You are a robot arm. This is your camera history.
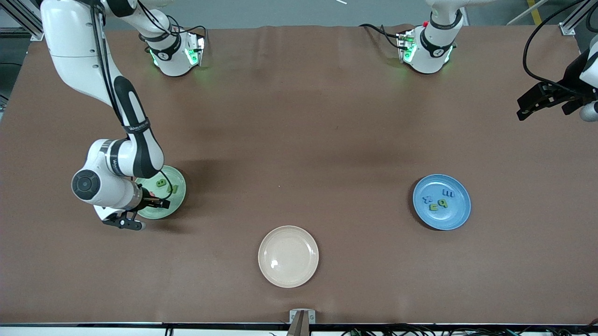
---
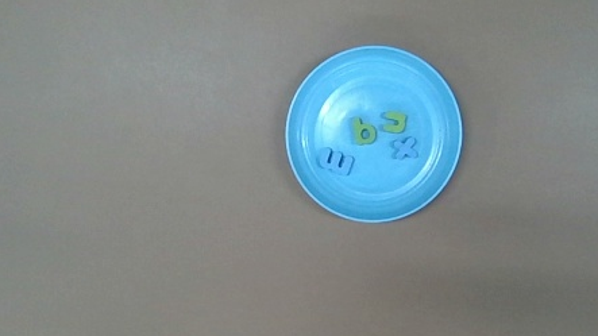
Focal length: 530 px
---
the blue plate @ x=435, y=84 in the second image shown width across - 0.20 m
